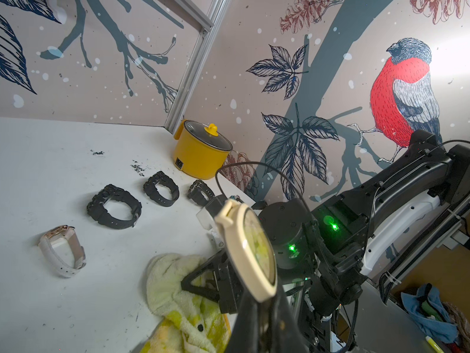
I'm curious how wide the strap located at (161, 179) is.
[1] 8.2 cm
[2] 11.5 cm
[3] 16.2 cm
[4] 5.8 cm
[1] 8.2 cm
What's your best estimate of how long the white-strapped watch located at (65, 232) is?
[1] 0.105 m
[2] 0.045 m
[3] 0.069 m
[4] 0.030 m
[3] 0.069 m
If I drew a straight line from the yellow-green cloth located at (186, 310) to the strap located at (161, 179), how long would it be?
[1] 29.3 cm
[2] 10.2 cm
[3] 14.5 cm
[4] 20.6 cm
[1] 29.3 cm
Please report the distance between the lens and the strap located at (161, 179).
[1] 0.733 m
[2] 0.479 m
[2] 0.479 m
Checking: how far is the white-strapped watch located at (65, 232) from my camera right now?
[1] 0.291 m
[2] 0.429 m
[1] 0.291 m
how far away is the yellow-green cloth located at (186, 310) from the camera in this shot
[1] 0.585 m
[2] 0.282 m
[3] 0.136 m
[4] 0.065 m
[2] 0.282 m
